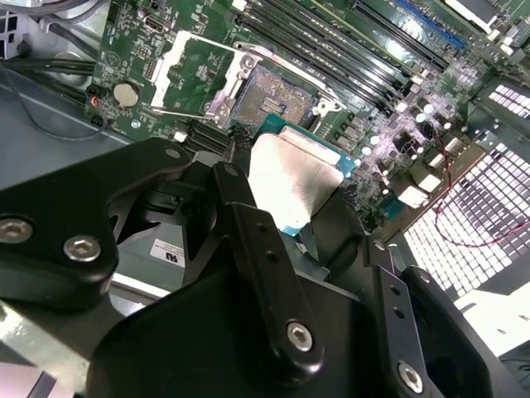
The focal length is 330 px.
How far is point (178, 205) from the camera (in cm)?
10.3
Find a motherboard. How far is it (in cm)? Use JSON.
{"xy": [376, 76], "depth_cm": 26.3}
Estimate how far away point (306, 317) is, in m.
0.07
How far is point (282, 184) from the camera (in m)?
0.15
